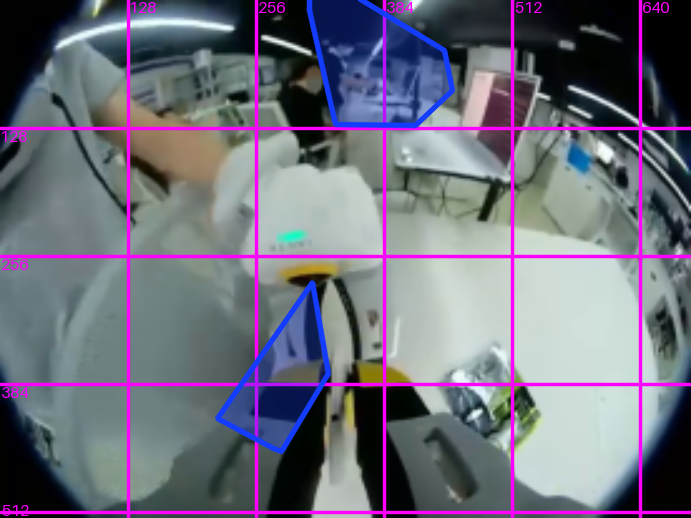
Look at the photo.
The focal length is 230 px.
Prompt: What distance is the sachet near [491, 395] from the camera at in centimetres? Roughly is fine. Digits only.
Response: 21

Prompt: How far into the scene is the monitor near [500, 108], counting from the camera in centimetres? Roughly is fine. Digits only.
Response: 34

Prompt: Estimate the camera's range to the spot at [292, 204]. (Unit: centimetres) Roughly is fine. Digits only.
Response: 9

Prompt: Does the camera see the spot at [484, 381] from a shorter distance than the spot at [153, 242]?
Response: No

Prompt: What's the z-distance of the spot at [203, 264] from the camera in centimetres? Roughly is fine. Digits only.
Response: 26

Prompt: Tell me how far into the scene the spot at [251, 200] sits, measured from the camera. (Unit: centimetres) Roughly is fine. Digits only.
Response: 9

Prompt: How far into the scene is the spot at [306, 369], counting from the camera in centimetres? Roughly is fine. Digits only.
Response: 10

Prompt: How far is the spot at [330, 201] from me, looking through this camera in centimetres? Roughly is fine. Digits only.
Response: 9

